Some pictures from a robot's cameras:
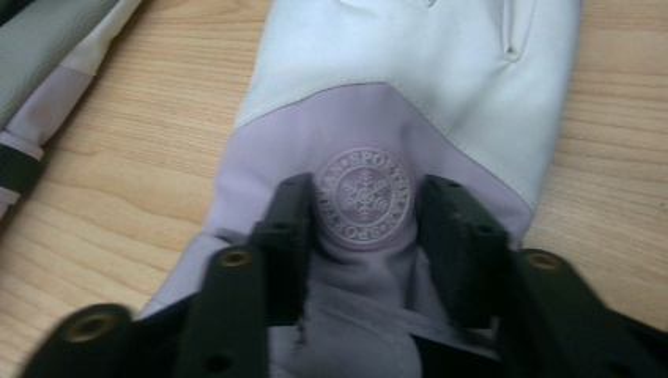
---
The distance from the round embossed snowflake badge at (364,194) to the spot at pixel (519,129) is 2 inches.
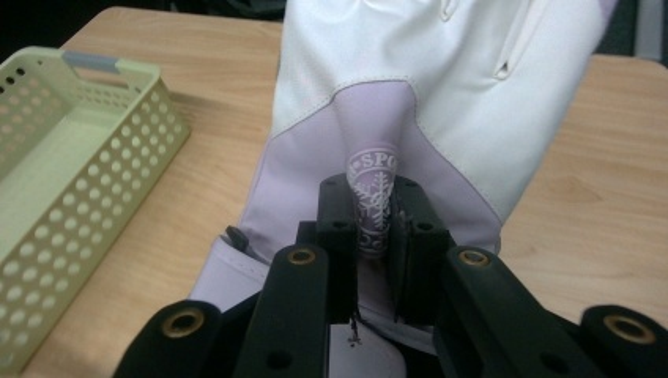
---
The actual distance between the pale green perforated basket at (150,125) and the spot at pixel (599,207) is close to 16 inches.
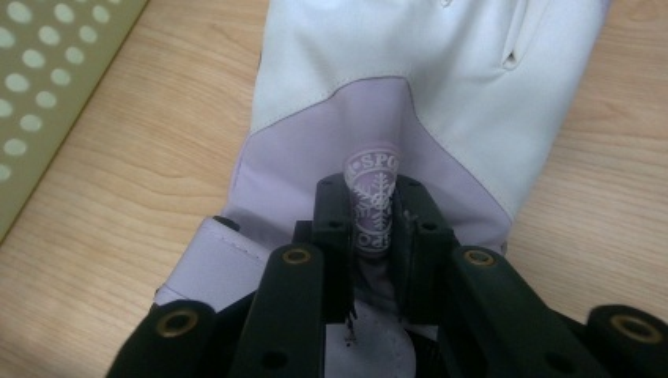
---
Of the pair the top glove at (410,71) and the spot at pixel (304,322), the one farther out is the top glove at (410,71).
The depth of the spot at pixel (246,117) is 7 inches.
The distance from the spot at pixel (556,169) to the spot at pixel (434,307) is 4 inches.
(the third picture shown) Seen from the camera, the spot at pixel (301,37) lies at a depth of 4 inches.
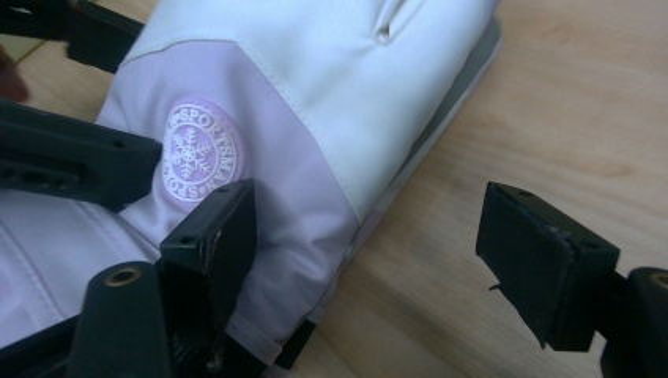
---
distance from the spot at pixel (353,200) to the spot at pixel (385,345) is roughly 2 inches
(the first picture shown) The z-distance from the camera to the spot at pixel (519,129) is 4 inches.
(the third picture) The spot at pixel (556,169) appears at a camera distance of 6 inches.
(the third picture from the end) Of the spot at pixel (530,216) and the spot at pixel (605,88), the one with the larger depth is the spot at pixel (605,88).
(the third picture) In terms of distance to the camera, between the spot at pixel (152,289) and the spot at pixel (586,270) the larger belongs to the spot at pixel (152,289).
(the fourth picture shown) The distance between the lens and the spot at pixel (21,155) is 4 inches.
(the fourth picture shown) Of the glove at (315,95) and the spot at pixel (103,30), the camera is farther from the spot at pixel (103,30).
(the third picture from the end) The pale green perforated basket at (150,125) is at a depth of 13 inches.
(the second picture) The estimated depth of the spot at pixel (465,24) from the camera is 4 inches.
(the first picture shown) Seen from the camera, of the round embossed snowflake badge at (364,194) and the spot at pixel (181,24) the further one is the spot at pixel (181,24).
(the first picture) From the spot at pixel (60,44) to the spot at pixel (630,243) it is 9 inches.
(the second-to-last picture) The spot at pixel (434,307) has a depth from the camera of 3 inches.
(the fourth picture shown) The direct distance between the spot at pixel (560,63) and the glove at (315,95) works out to 5 inches.
